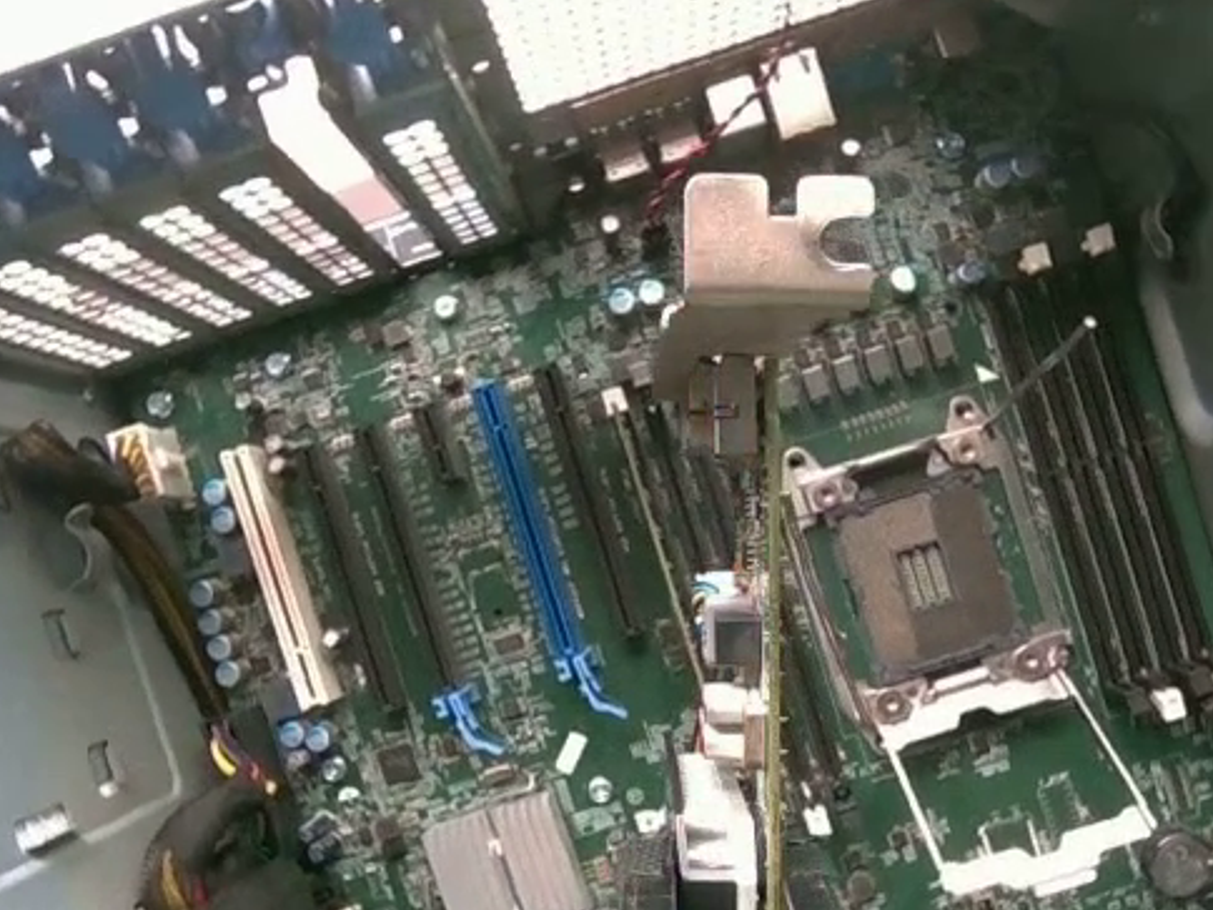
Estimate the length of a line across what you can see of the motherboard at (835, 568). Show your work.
Real size ≈ 30.6 cm
Edge pixels: (280, 750), (1182, 455)
Apparent size = √((1182 − 280)² + (750 − 455)²) = 949 px
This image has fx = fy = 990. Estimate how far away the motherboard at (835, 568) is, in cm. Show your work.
Depth = focal length × real size ÷ apparent size = 990 × 30.6 ÷ 949 = 31.9 cm
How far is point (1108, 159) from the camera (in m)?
0.307
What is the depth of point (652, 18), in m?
0.253
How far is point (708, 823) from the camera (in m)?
0.143
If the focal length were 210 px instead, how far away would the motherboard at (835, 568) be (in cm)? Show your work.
Depth = focal length × real size ÷ apparent size = 210 × 30.6 ÷ 949 = 6.8 cm
